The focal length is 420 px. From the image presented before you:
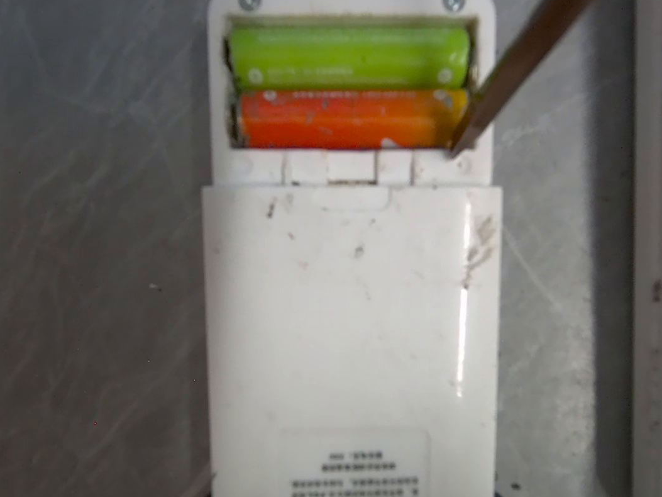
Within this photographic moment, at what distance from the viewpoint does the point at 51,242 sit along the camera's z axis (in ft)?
0.35

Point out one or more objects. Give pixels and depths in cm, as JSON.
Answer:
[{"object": "screwdriver", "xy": [546, 36], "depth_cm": 5.3}, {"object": "orange battery", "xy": [348, 124], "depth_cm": 7.7}, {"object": "green battery", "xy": [348, 58], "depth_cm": 7.8}]

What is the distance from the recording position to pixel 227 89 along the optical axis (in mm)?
80

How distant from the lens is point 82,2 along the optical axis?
10.2 centimetres

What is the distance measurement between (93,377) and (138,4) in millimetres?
82

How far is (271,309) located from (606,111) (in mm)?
77

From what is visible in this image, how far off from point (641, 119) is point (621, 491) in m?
0.07

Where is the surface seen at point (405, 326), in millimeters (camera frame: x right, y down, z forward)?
(14, 13, 75)

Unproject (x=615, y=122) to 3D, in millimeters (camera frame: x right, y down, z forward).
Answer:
(59, -24, 85)

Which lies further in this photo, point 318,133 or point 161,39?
point 161,39

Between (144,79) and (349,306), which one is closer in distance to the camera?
(349,306)

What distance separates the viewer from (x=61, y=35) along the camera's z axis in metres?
0.10

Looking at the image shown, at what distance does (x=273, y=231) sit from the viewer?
0.08 meters

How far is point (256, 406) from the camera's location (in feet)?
0.25

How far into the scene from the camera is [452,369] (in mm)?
75

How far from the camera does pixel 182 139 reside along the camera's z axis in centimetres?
9.9
